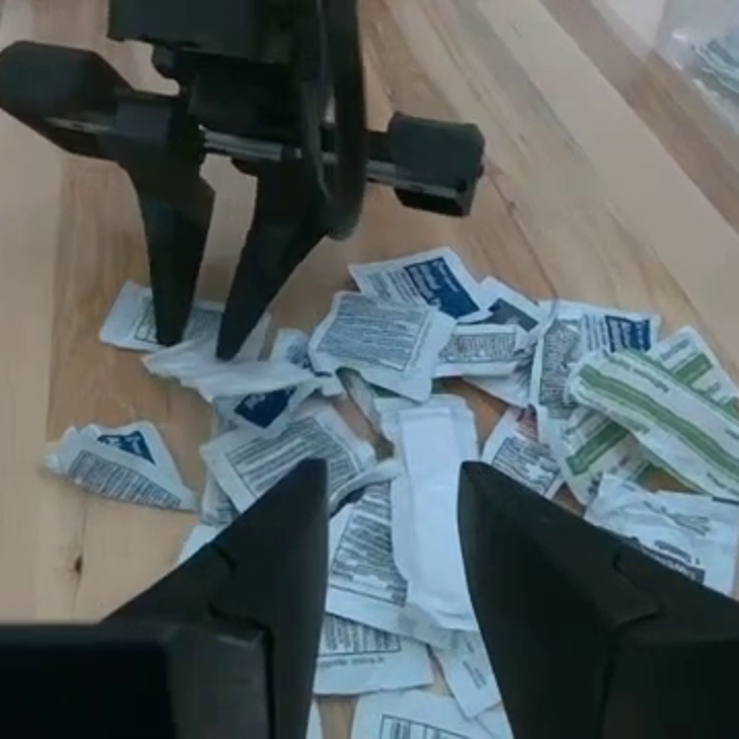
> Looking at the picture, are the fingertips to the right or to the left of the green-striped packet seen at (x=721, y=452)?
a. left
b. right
a
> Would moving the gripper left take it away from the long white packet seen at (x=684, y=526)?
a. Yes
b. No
a
